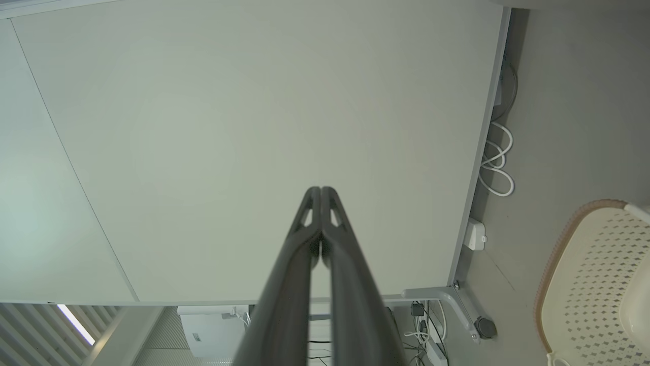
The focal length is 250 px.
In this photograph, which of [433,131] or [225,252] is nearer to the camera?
[433,131]

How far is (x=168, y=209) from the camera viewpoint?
743 mm

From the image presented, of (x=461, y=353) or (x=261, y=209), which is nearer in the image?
(x=261, y=209)

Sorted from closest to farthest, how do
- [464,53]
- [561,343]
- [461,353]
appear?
1. [561,343]
2. [464,53]
3. [461,353]

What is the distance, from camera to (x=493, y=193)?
729 mm

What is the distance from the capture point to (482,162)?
74.0cm

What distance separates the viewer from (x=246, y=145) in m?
0.66

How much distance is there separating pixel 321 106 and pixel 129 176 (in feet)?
1.91

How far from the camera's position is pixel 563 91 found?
0.49 meters

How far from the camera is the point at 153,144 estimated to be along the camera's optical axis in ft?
2.15

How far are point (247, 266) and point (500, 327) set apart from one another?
2.680 feet

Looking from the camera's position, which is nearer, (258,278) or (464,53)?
(464,53)

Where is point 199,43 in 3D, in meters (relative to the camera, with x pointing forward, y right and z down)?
(0.555, -0.282, -0.311)

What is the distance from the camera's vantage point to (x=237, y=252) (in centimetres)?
81.6

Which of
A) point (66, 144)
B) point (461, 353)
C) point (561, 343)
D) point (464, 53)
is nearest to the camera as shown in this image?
point (561, 343)

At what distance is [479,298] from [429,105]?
679 mm

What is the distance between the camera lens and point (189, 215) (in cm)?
75.2

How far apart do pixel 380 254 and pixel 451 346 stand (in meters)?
0.63

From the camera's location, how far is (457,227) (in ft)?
2.56

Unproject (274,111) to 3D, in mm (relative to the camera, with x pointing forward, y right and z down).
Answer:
(622, -122, -174)

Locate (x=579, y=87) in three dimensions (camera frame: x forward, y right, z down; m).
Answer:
(0.450, 0.494, -0.181)

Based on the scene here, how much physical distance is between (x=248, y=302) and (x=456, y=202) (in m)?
0.80

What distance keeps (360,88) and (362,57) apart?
68mm
